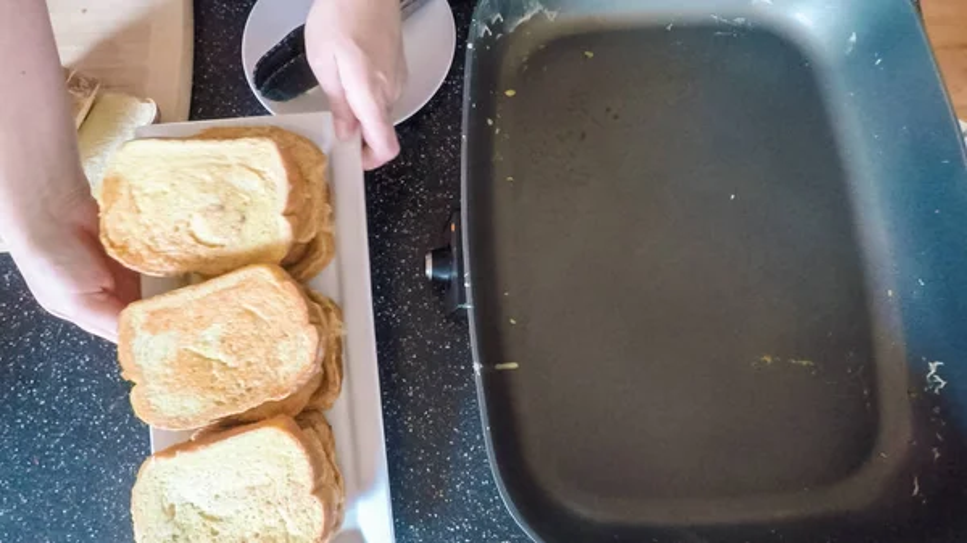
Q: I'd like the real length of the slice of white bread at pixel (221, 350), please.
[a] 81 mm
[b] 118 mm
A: [b] 118 mm
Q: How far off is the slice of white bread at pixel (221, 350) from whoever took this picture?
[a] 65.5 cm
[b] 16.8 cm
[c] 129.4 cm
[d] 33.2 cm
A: [a] 65.5 cm
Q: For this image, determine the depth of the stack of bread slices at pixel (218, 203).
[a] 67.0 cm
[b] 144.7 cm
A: [a] 67.0 cm
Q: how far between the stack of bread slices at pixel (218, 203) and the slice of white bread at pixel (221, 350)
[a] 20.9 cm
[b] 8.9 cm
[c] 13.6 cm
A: [b] 8.9 cm
